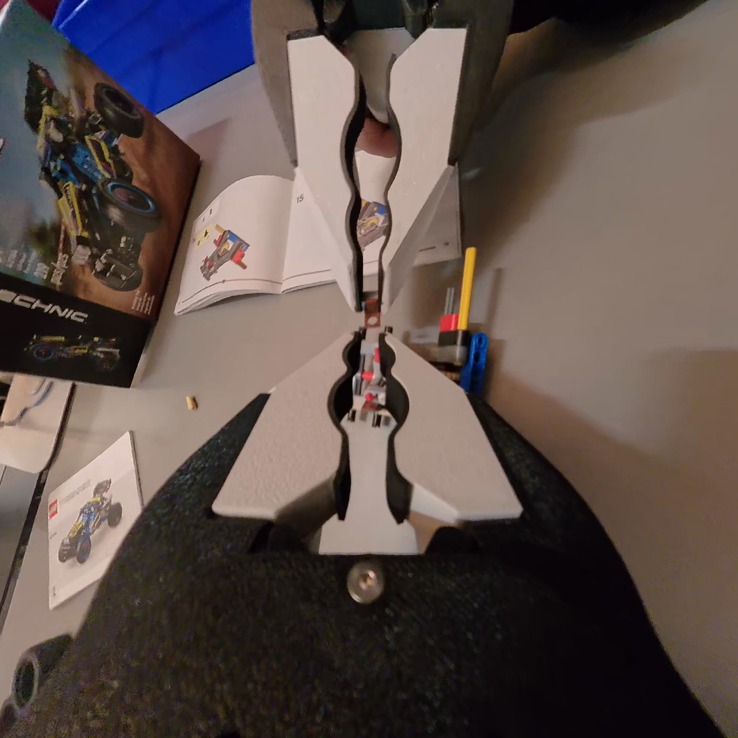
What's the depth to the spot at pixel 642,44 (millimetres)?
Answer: 164 mm
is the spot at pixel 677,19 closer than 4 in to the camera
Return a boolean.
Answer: false
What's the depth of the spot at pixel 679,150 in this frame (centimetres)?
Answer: 14.6 cm
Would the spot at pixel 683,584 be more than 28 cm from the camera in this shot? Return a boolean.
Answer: false
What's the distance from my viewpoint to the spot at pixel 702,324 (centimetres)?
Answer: 13.0 cm
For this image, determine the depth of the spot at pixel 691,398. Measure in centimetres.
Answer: 12.6 cm
